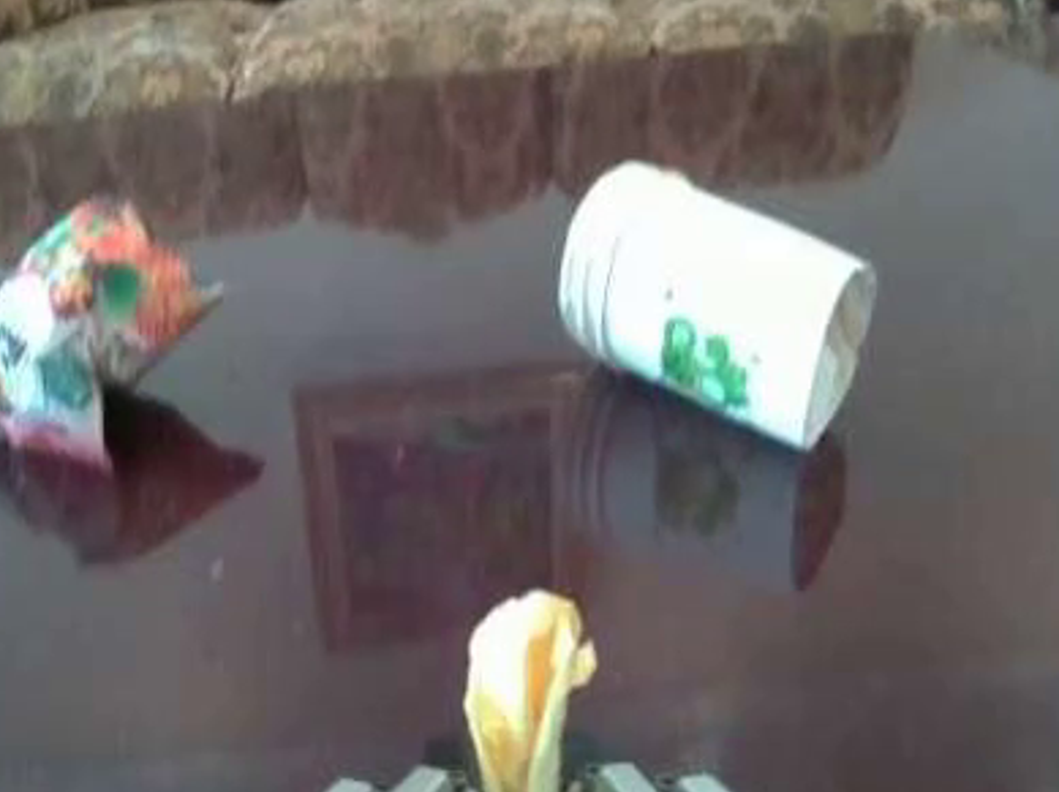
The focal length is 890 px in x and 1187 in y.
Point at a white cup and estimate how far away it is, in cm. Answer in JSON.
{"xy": [703, 298], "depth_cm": 35.3}
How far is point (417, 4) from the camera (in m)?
1.32
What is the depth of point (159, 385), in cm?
43.3
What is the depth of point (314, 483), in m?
0.36
